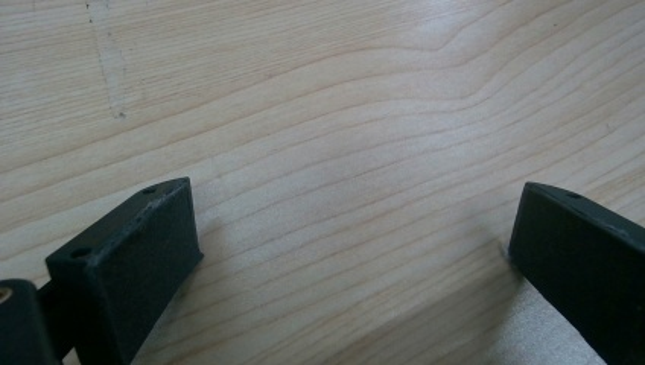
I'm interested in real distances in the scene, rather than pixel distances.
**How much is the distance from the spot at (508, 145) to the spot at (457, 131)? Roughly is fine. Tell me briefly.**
Roughly 2 centimetres in a straight line.

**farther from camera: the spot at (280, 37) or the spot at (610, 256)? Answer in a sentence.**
The spot at (280, 37) is deeper.

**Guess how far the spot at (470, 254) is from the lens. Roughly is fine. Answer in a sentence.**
That's 10 centimetres.

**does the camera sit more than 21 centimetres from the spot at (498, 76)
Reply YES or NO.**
NO.

